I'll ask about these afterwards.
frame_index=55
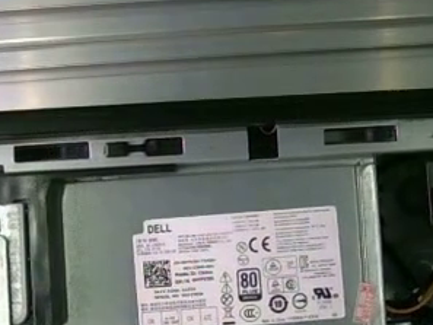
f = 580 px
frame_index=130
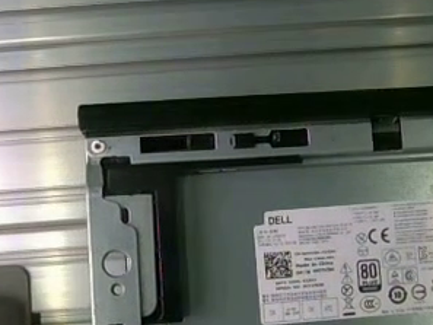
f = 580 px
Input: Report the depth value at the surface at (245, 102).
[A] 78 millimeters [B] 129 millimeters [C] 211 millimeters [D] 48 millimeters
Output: [C]
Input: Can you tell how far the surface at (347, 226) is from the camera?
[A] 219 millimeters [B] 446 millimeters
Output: [A]
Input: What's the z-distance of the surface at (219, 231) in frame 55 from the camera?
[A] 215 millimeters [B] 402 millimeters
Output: [A]
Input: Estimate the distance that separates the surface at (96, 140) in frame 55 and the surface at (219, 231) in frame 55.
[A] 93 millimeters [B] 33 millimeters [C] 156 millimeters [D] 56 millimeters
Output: [D]
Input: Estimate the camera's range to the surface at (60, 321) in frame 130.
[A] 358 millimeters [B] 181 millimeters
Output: [A]
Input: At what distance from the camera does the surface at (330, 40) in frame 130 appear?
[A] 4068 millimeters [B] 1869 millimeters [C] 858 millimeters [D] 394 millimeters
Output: [D]
